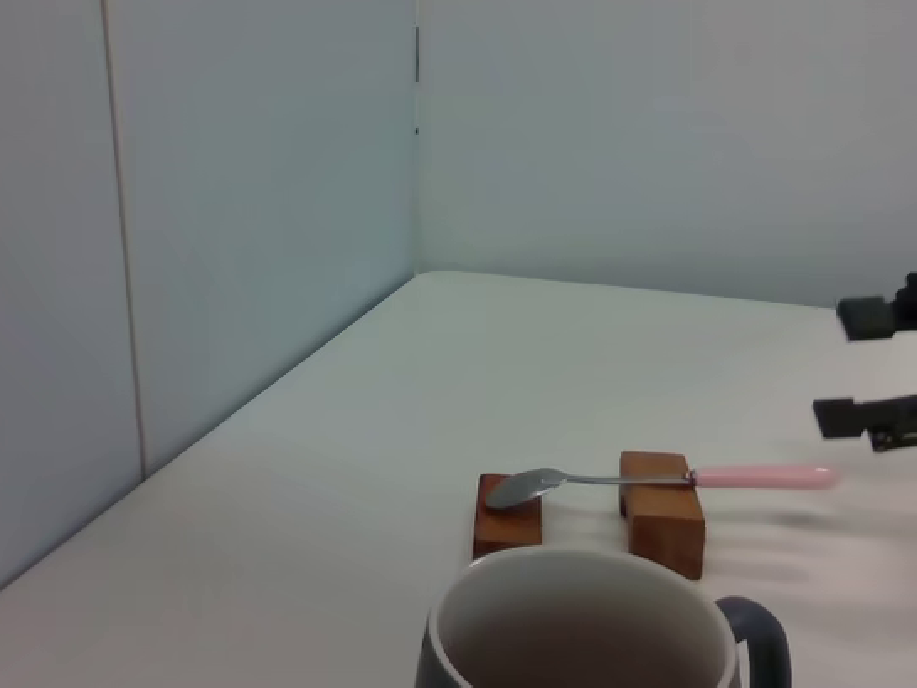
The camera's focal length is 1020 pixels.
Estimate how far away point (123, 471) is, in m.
0.509
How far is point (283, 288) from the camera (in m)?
0.641
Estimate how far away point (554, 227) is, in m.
0.819
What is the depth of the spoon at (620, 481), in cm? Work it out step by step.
Physical size ≈ 15.3 cm
Opposite edges: (491, 490), (828, 469)
Size in pixels = √((828 − 491)² + (490 − 469)²) = 338 px
Depth = focal length × physical size / size in pixels = 1020 × 15.3 / 338 = 46.2 cm
